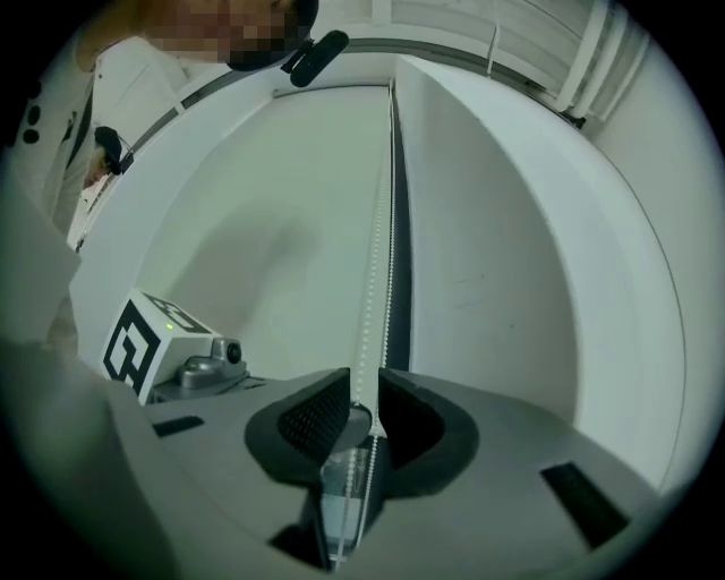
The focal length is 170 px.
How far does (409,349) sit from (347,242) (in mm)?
194

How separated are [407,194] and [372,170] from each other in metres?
0.097

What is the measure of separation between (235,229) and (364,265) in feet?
0.918

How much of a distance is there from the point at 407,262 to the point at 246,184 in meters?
0.428

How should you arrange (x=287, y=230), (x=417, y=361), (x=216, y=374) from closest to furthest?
(x=216, y=374) → (x=417, y=361) → (x=287, y=230)

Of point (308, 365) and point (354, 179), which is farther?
point (354, 179)

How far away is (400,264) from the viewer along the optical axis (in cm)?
27.8

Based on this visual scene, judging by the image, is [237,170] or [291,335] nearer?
[291,335]

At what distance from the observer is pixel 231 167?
37.3 cm

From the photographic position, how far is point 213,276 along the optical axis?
0.262 m

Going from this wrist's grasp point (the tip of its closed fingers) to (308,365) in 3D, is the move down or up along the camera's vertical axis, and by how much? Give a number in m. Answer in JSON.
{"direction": "down", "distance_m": 0.055}

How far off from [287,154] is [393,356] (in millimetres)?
538

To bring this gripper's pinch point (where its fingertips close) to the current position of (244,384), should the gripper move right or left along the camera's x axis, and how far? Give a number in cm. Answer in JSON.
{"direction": "left", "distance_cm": 8.8}

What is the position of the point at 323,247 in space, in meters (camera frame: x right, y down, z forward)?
(-0.067, -0.068, 0.276)

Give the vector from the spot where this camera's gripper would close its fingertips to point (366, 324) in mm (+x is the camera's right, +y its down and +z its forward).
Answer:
(11, -1, 133)

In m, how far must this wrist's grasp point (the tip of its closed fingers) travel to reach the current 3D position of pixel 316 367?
0.141

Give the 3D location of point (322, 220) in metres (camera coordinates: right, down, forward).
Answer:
(-0.075, -0.123, 0.293)

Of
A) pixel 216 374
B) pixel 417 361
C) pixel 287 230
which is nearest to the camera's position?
pixel 216 374

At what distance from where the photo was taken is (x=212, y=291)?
0.253 m

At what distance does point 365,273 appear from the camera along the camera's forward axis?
26.3 cm

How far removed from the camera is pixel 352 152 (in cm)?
36.1

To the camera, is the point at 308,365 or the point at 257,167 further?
the point at 257,167

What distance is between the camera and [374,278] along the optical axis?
0.854 ft

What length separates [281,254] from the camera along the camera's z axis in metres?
0.273

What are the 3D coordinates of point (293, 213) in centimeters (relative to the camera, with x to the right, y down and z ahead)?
(-13.3, -14.4, 30.0)

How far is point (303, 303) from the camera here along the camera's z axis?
248mm

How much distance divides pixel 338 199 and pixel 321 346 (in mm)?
265
